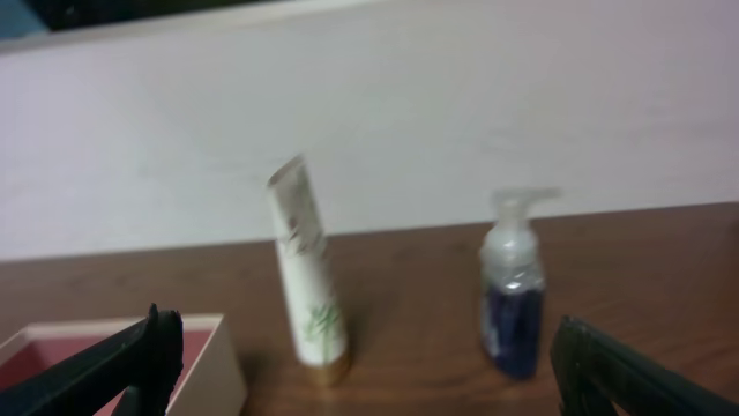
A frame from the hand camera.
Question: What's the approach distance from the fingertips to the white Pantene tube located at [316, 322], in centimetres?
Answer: 18.5

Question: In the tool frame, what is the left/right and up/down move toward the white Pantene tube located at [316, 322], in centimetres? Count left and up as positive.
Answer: [4.4, -15.9]

